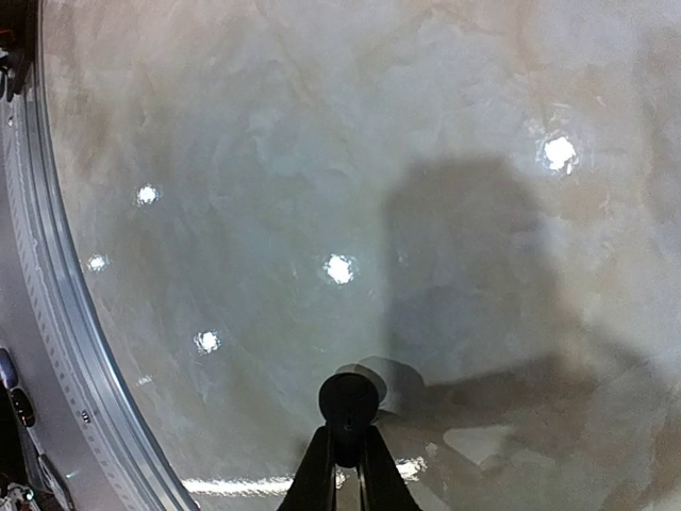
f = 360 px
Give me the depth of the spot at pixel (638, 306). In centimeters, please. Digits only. 6.6
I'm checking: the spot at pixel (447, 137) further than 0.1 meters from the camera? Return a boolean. False
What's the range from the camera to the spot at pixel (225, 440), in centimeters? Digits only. 13.5
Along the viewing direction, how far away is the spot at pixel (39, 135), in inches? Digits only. 7.8
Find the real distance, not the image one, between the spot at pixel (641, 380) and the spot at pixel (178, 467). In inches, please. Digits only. 8.2
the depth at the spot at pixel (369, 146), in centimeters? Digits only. 9.1
